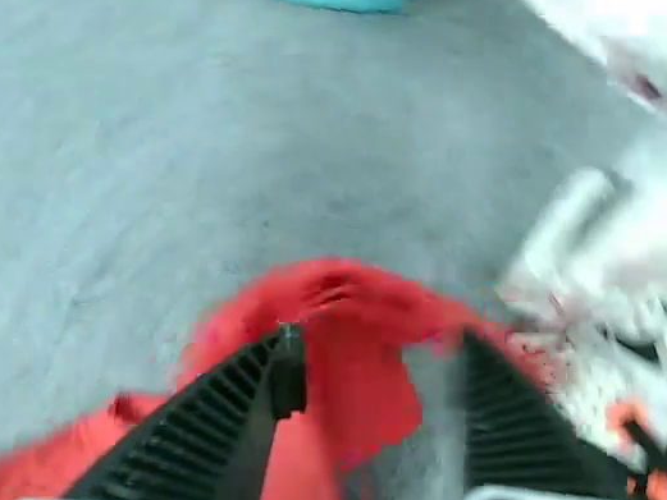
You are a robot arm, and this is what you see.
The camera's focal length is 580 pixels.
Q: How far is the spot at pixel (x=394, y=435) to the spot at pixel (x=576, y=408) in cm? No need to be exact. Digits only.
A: 9
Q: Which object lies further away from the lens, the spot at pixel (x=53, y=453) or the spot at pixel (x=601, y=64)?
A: spot at pixel (x=601, y=64)
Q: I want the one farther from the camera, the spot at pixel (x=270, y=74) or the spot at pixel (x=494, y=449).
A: spot at pixel (x=270, y=74)
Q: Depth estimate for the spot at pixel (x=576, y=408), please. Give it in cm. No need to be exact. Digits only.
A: 30
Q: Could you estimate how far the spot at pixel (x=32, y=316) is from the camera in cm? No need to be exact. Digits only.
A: 34
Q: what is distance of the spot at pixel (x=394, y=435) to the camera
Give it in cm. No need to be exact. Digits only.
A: 31
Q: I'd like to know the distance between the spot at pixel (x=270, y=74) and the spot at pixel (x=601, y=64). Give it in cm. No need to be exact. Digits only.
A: 20
